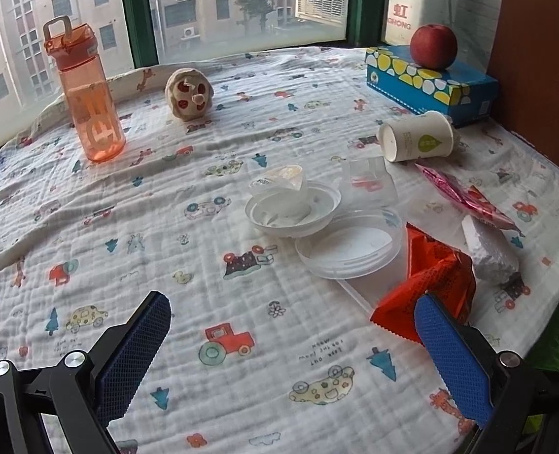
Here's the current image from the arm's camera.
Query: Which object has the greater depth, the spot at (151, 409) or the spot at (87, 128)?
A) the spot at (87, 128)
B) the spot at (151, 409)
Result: A)
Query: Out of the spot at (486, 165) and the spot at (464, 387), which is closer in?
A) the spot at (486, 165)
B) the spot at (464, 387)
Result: B)
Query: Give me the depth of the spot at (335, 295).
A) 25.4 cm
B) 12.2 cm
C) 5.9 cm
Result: A)
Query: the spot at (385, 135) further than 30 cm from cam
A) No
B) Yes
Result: B)
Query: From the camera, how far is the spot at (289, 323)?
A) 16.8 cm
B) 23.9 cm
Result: B)
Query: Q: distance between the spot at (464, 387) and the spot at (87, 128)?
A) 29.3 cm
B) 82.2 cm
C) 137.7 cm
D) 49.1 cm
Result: D)
